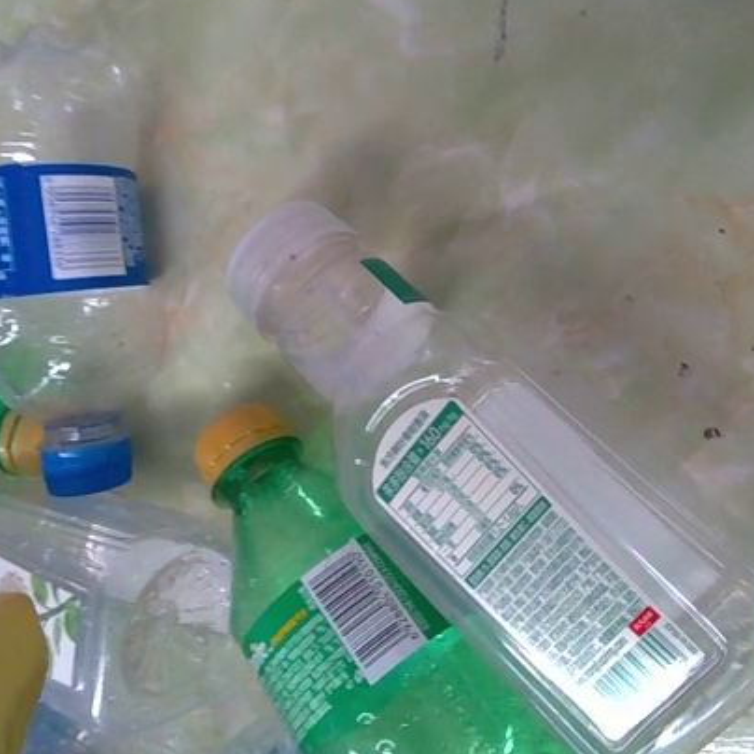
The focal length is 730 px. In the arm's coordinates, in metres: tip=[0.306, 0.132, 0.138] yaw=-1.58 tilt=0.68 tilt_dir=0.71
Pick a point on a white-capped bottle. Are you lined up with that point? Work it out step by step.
White-capped bottle: at (622, 614)
Spot straight below the gripper: (549, 527)
Gap right in the picture ~ 0.014 m
Gap up in the picture ~ -0.016 m
Picture right, in the arm's axes = (cos(yaw), sin(yaw)) = (cos(-1.58), sin(-1.58)) = (-0.009, -1.000)
Picture up, in the arm's axes = (-sin(yaw), cos(yaw)) = (1.000, -0.009)
Move = gap right * picture right + gap up * picture up = 0.014 * (-0.009, -1.000) + (-0.016) * (1.000, -0.009) = (-0.016, -0.014) m
Goal = tip + move = (0.306, 0.132) + (-0.016, -0.014) = (0.290, 0.118) m
Distance to move = sqrt((-0.016)**2 + (-0.014)**2) = 0.021 m
Lined up (within 0.02 m)? 0.021 >= 0.02, so no
